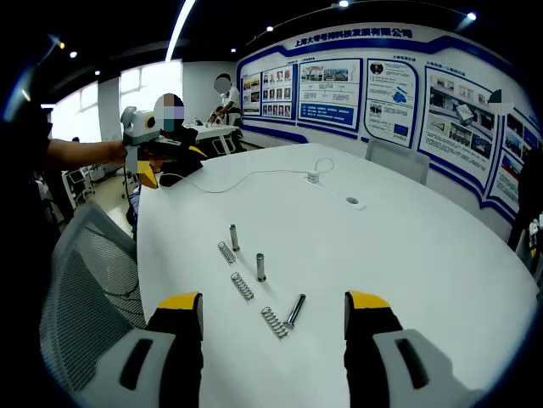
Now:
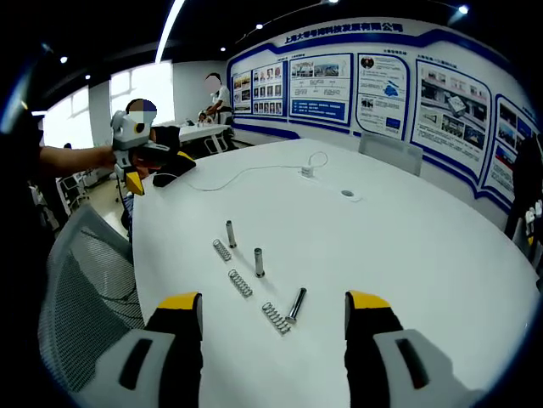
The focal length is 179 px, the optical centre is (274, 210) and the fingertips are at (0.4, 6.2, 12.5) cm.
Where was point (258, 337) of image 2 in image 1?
[256, 340]
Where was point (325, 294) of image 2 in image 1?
[324, 300]
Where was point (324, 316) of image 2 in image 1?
[322, 322]
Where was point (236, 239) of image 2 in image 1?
[239, 243]
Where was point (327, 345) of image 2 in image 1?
[326, 349]
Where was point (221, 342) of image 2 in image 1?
[222, 343]
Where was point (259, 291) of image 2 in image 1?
[260, 295]
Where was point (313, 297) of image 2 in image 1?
[312, 303]
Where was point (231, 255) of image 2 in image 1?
[235, 257]
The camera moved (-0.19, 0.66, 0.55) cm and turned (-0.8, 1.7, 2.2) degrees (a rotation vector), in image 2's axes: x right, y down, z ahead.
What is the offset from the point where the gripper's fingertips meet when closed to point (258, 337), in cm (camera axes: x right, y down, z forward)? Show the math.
Same point in image 1: (256, 340)
Lens distortion: too large to triangulate
Depth ≈ 19.5 cm
Right of the camera ≈ -2.2 cm
Down from the camera ≈ 16.9 cm
Offset = (right, down, depth) - fingertips = (-2.2, 16.9, 19.5) - (0.4, 6.2, 12.5) = (-2.6, 10.7, 7.0) cm
Between the fingers? no
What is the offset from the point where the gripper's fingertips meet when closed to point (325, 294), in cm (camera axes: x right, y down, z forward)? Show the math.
Same point in image 1: (324, 300)
Lens distortion: too large to triangulate
Depth ≈ 25.2 cm
Right of the camera ≈ 8.0 cm
Down from the camera ≈ 13.1 cm
Offset = (right, down, depth) - fingertips = (8.0, 13.1, 25.2) - (0.4, 6.2, 12.5) = (7.6, 6.9, 12.7) cm
Between the fingers? no
